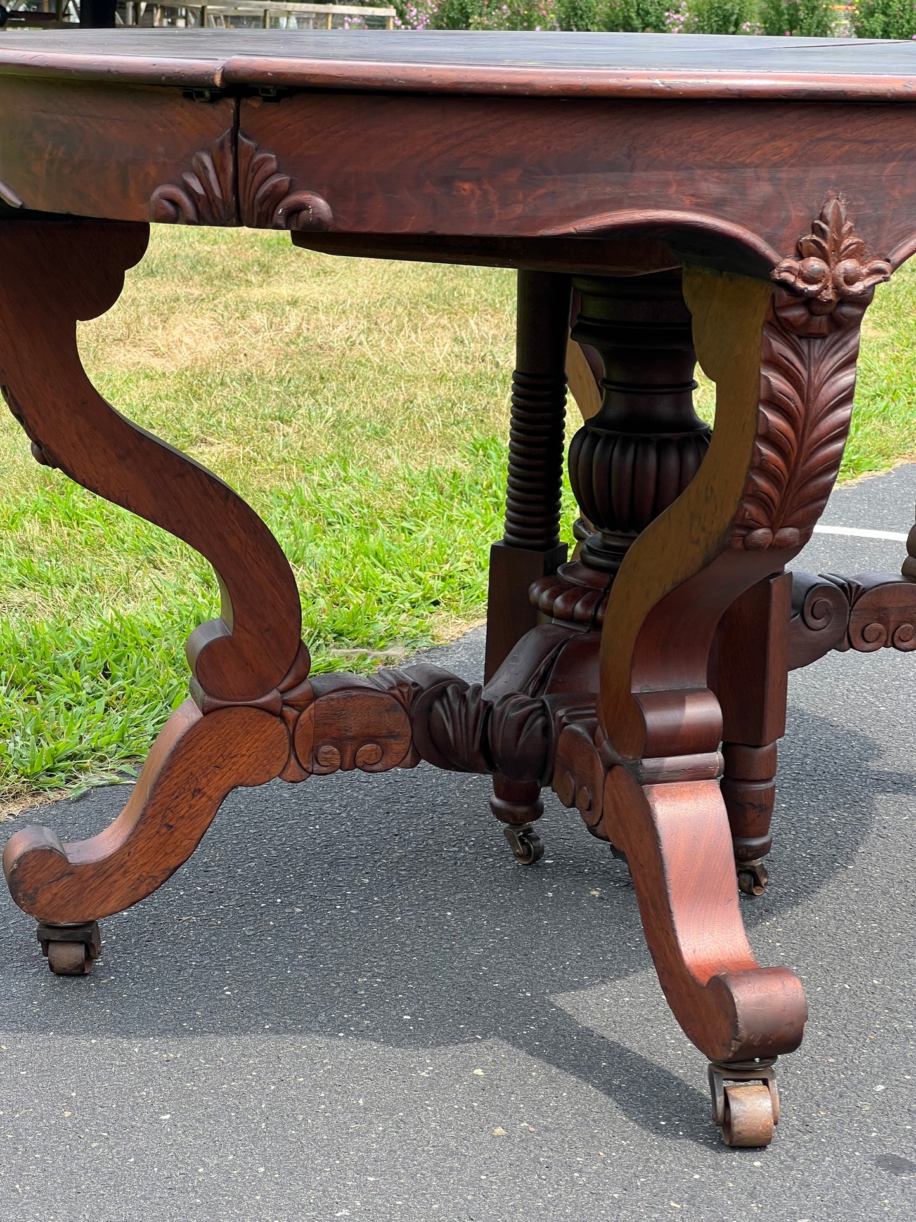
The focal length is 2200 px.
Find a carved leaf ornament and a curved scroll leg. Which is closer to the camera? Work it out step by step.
Carved leaf ornament: pixel (806, 383), depth: about 142.2 cm
Curved scroll leg: pixel (678, 630), depth: about 159.5 cm
Comparison: 142.2 < 159.5
Closer: carved leaf ornament
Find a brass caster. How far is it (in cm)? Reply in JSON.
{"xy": [745, 1101], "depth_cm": 149.9}
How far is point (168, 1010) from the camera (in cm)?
167.0
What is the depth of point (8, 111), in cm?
144.2
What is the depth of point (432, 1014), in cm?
166.6
